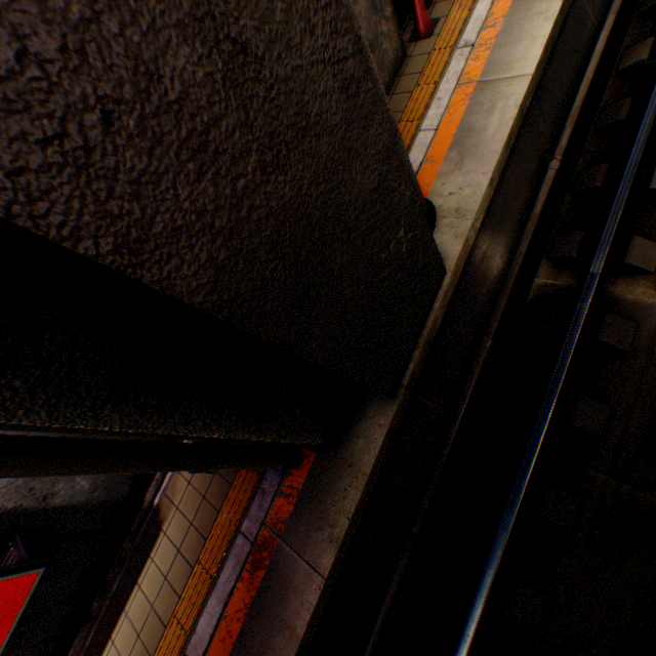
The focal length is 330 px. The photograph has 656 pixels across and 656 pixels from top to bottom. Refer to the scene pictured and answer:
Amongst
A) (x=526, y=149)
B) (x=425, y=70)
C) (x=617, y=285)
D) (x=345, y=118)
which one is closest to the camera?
(x=345, y=118)

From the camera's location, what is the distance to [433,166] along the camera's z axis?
416 centimetres

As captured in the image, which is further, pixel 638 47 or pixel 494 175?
pixel 638 47

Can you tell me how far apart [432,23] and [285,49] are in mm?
5367

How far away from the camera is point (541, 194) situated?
435 cm

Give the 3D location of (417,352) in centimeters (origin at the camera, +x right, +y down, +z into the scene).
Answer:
(95, 26, 347)

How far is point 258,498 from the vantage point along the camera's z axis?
3791 mm

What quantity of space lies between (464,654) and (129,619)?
3.95 m

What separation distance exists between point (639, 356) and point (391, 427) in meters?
2.81

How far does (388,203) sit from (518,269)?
9.25 ft

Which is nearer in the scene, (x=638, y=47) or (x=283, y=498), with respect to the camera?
(x=283, y=498)

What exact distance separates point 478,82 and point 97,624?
8654 mm

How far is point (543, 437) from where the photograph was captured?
3.59 meters

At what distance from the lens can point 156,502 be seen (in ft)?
14.8

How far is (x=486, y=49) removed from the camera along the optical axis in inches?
172

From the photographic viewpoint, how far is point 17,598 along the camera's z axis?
3016 millimetres

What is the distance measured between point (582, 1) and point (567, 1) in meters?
0.78

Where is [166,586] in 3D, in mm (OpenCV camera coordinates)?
(-1969, 3156, 4000)

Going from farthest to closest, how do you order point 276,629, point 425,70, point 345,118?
point 425,70 > point 276,629 > point 345,118

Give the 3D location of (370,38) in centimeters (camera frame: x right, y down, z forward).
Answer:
(56, -381, 432)

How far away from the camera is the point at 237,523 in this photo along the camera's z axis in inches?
150

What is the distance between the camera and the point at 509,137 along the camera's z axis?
12.8 feet

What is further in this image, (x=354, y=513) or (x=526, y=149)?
(x=526, y=149)
